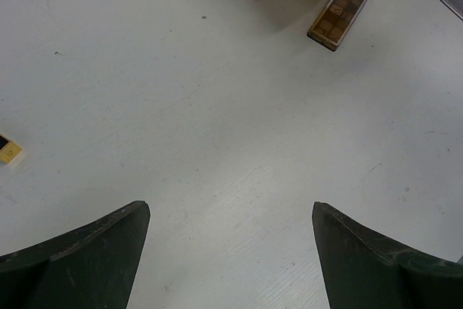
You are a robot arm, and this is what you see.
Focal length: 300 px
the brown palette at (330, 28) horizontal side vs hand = Right
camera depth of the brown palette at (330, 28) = 18.3 in
